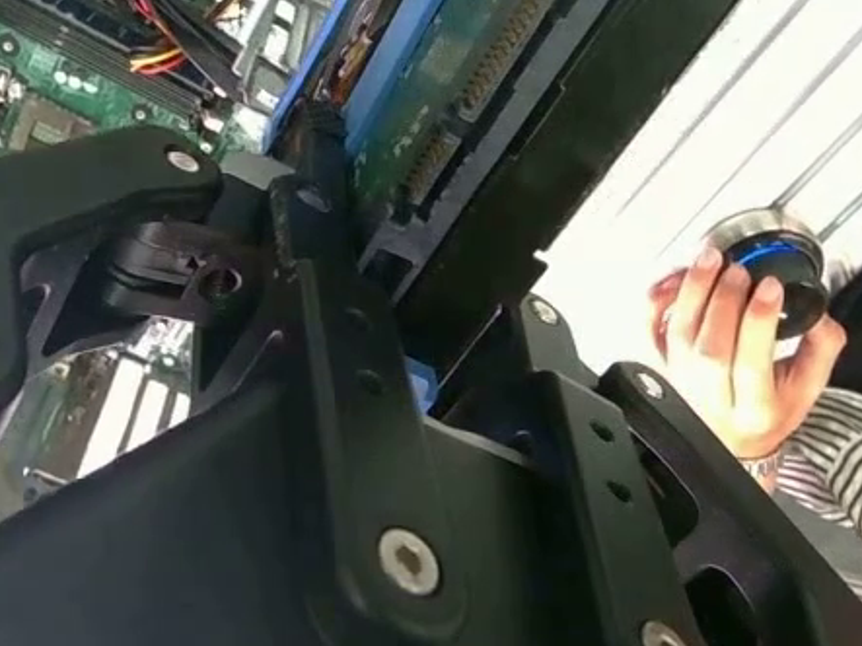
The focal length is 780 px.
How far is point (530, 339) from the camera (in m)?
0.111
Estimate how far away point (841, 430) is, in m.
0.764
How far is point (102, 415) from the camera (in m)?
0.473
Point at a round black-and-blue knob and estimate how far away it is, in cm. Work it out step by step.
Pixel: (773, 259)
Edge pixels: (741, 213), (818, 320)
Size in the image = sqrt((818 - 741)**2 + (320 - 213)**2) = 132 px
Real size ~ 7.3 cm
Distance from the camera = focal length * real size / size in the image = 780 * 7.3 / 132 = 43.1 cm
